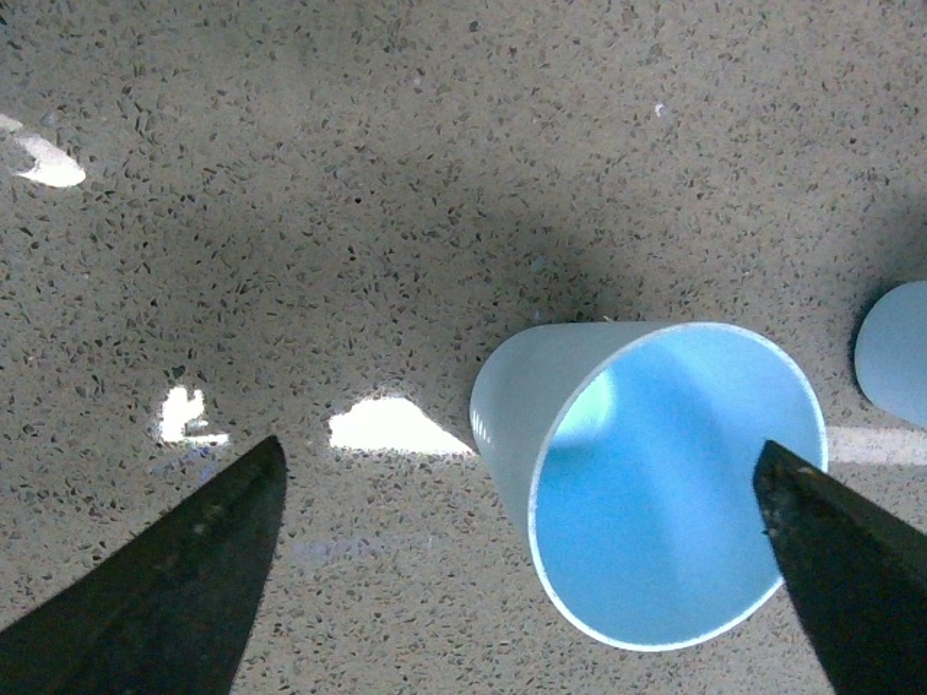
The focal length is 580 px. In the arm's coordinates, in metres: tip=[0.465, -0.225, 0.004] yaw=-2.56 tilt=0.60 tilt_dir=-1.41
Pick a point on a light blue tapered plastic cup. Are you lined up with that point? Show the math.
Light blue tapered plastic cup: pixel (623, 433)
Spot straight below the gripper: (411, 414)
Error right in the image ≈ 0.070 m
Error up in the image ≈ -0.005 m
Image right, in the arm's axes = (cos(yaw), sin(yaw)) = (cos(-2.56), sin(-2.56)) = (-0.836, -0.549)
Image up, in the arm's axes = (-sin(yaw), cos(yaw)) = (0.549, -0.836)
Move = error right * image right + error up * image up = 0.070 * (-0.836, -0.549) + (-0.005) * (0.549, -0.836) = (-0.061, -0.034) m
Goal = tip + move = (0.465, -0.225) + (-0.061, -0.034) = (0.404, -0.259) m
Distance to move = sqrt((-0.061)^2 + (-0.034)^2) = 0.070 m
Lined up (within 0.02 m)? 0.070 >= 0.02, so no
